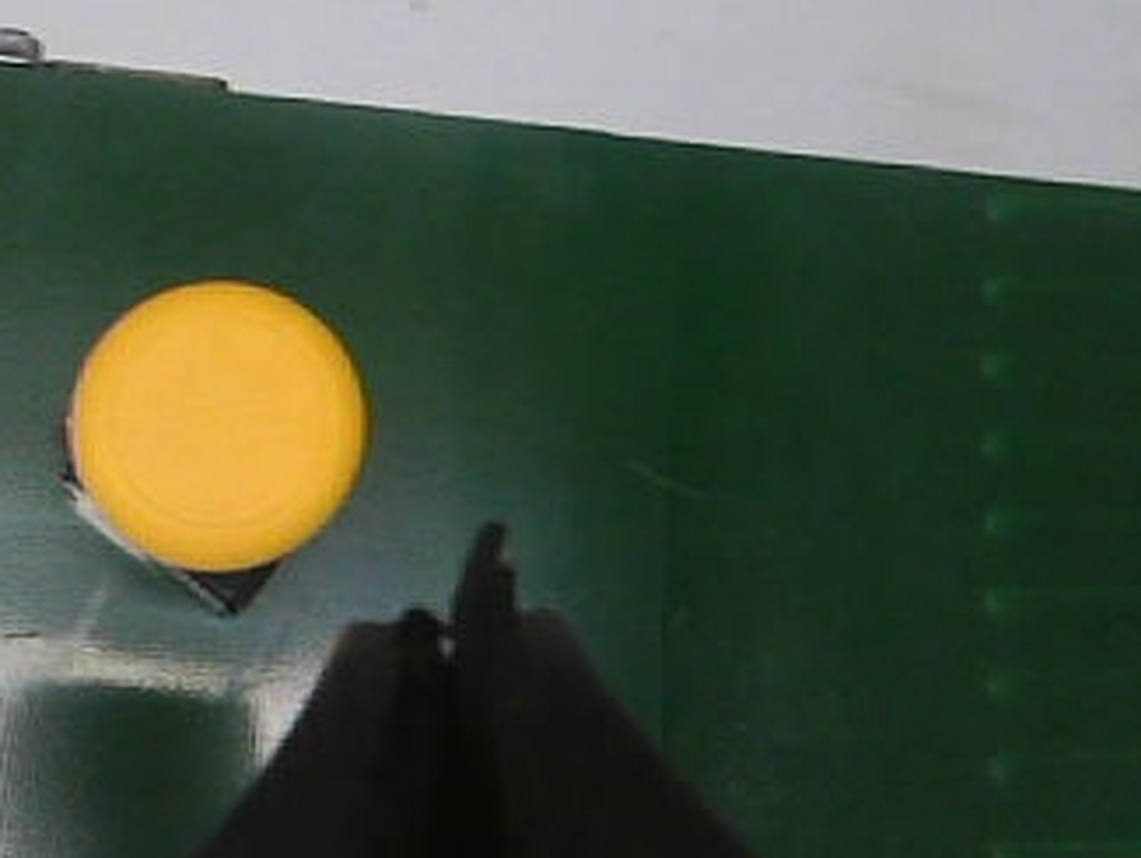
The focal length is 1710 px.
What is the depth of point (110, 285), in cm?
30.0
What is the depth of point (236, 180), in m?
0.307
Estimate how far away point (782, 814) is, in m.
0.301
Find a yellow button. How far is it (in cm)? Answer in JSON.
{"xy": [215, 400], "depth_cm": 20.2}
